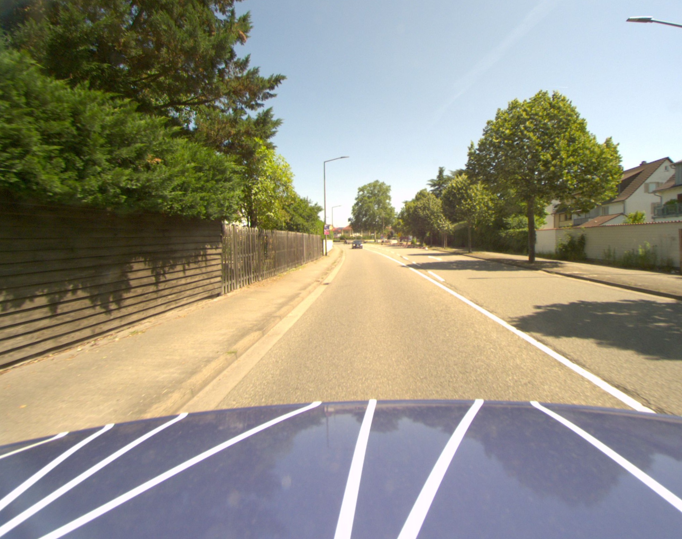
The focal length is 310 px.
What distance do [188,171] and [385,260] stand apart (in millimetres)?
21262

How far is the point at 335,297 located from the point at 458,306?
3.48 metres

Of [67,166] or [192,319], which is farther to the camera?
[192,319]

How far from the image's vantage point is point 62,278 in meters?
4.56

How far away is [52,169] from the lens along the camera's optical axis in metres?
3.65

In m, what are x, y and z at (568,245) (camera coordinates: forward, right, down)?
(17.69, 13.85, -1.41)

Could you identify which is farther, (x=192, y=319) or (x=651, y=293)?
(x=651, y=293)

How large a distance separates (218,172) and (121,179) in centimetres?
221

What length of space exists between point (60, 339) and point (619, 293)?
12678 mm

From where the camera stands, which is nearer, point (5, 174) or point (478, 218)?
point (5, 174)

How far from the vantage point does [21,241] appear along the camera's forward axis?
159 inches

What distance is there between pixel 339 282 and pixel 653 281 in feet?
39.9

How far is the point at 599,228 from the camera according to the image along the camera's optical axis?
103 feet

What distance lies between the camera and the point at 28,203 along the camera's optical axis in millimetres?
3443

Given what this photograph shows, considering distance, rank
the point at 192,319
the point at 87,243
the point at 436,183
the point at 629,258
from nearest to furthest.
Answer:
the point at 87,243
the point at 192,319
the point at 629,258
the point at 436,183

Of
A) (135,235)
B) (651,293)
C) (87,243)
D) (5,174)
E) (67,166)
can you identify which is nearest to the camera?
(5,174)

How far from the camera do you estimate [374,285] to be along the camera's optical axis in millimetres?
12273

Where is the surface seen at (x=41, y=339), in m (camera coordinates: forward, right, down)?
(4.35, -3.62, 0.83)

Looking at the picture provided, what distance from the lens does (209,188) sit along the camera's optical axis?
655 centimetres

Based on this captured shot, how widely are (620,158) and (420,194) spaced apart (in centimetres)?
5088

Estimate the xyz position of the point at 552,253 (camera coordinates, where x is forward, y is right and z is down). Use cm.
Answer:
(1975, 1428, -107)

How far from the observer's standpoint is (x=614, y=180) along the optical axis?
37.9ft

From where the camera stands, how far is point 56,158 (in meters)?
3.66
